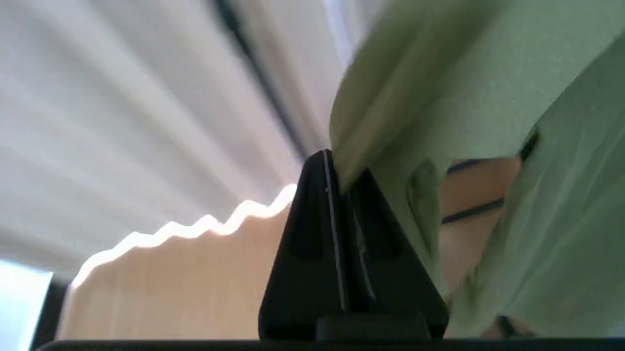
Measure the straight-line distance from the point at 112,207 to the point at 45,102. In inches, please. The distance of the point at 112,207 from the point at 45,102 is about 20.1 in.
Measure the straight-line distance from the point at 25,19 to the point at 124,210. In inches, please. The distance of the point at 25,19 from the point at 124,210 is about 28.3 in.
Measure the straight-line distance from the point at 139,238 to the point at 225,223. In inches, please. The distance of the point at 139,238 from the point at 225,223 is about 15.0 in.
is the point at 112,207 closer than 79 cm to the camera no
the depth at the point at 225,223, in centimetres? From the lens, the point at 225,223 is about 137.2 cm away.
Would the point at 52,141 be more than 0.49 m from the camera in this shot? yes
